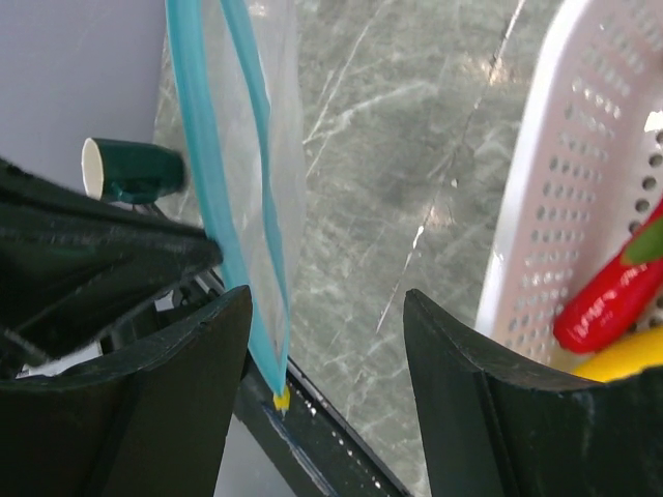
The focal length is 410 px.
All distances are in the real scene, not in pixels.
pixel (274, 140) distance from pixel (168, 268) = 0.071m
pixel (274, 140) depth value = 0.170m
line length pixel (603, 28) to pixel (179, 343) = 0.196m
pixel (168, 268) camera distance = 0.174m
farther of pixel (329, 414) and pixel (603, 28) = pixel (329, 414)
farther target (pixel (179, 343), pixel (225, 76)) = pixel (225, 76)
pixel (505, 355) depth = 0.085m
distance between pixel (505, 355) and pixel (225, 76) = 0.129m
